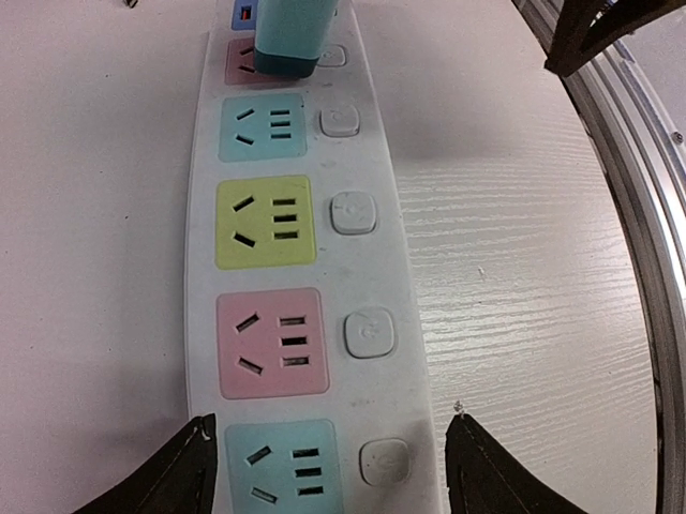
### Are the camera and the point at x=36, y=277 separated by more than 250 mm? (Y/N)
N

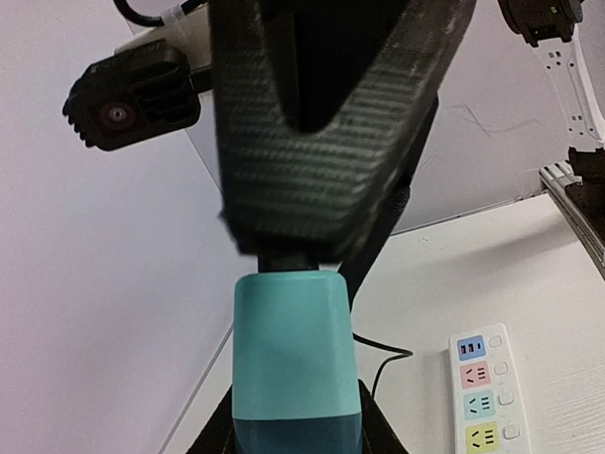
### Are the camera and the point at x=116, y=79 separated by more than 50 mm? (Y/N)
Y

